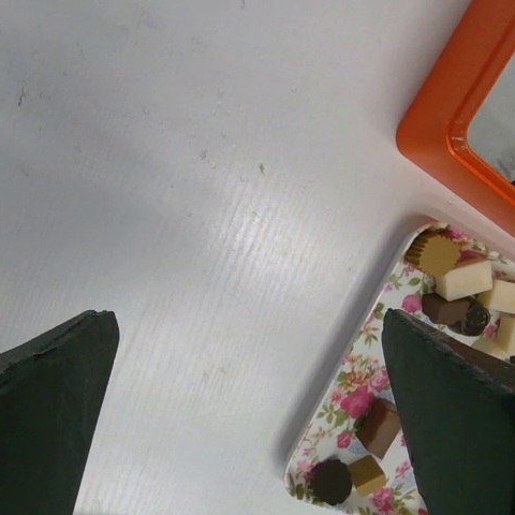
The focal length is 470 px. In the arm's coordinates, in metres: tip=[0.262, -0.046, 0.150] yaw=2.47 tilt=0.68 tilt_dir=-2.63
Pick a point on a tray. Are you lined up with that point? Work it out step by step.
Tray: pixel (348, 397)
Going straight down, the gripper lands at: (183, 238)
Error right in the image ~ 0.110 m
Error up in the image ~ -0.118 m
Image right, in the arm's axes = (cos(yaw), sin(yaw)) = (cos(2.47), sin(2.47)) = (-0.783, 0.622)
Image up, in the arm's axes = (-sin(yaw), cos(yaw)) = (-0.622, -0.783)
Move = error right * image right + error up * image up = 0.110 * (-0.783, 0.622) + (-0.118) * (-0.622, -0.783) = (-0.013, 0.161) m
Target = tip + move = (0.262, -0.046) + (-0.013, 0.161) = (0.249, 0.115) m
Distance to move = sqrt((-0.013)**2 + 0.161**2) = 0.162 m
Lined up (within 0.02 m)? 0.162 >= 0.02, so no
